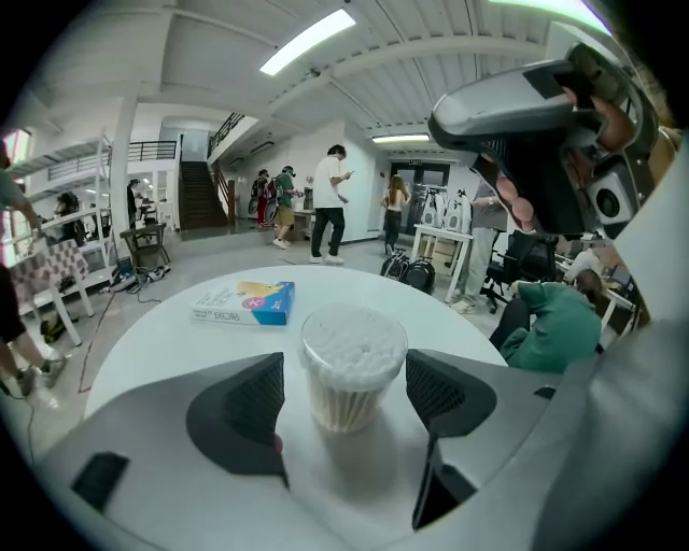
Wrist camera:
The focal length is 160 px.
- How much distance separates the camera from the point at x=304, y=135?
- 316 cm
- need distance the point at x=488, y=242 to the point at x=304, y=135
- 433 cm
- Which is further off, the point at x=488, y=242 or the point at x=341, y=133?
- the point at x=341, y=133
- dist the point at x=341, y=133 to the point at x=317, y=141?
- 66 cm
